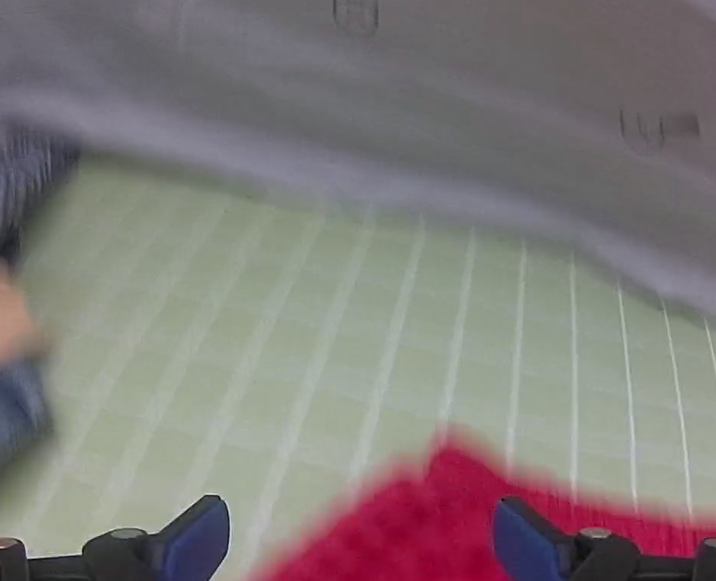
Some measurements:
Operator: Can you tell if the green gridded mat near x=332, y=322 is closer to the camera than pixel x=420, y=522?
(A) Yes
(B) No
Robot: B
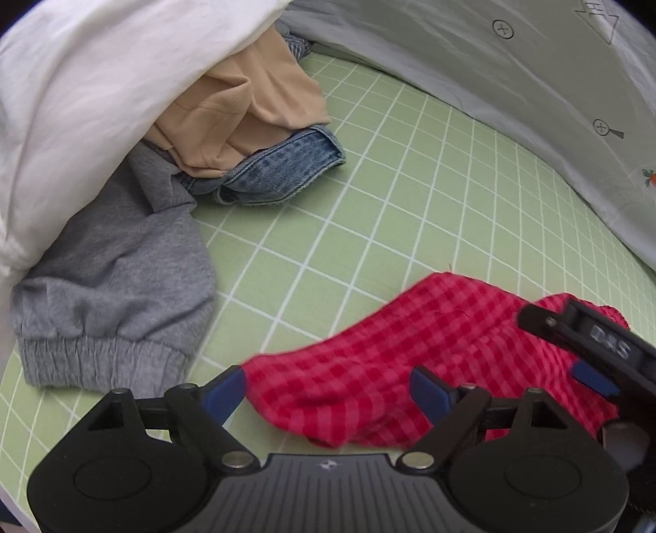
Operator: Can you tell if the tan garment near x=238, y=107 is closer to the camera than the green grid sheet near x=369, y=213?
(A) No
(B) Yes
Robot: B
